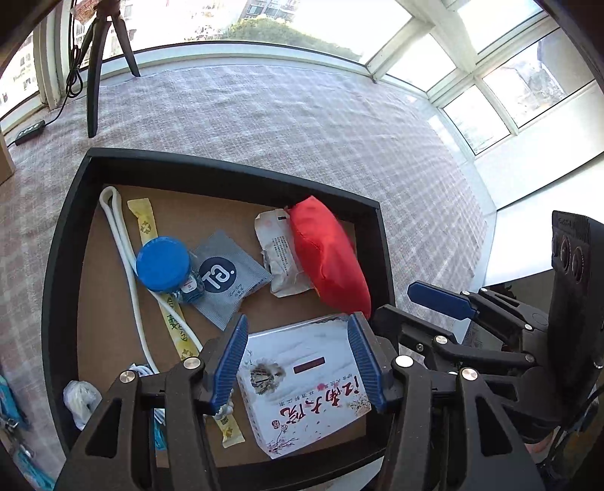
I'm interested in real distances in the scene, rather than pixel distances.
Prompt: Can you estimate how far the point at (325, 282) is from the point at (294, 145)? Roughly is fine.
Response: 20 centimetres

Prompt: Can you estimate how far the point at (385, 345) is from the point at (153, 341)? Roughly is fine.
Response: 17 centimetres

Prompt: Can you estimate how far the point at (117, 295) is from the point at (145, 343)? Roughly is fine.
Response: 5 centimetres

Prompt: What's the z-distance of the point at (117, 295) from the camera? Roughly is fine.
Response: 15 centimetres

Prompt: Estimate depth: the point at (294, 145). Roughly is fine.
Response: 29 centimetres

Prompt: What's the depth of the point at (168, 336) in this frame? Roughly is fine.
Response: 16 centimetres

